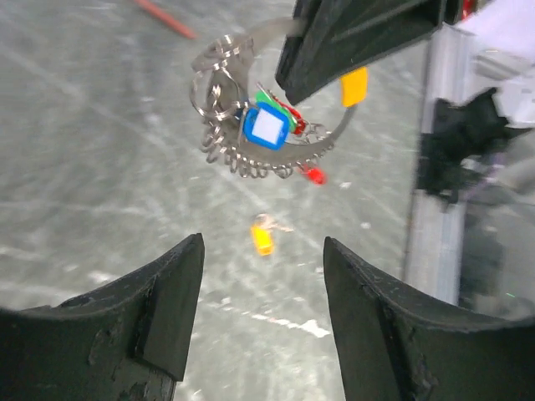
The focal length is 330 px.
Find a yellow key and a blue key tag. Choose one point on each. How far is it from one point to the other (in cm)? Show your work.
Yellow key: pixel (354, 81), depth ≈ 20.0 cm
Blue key tag: pixel (266, 125), depth ≈ 17.8 cm
Offset in the image plane ≈ 6.3 cm
Depth offset = 20.0 - 17.8 = 2.2 cm
Straight-line distance = √(offset in the image plane² + depth offset²) = √(6.3² + 2.2²) = 6.7 cm
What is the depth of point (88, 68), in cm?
48.2
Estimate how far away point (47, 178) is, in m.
0.43
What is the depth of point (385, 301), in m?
0.08
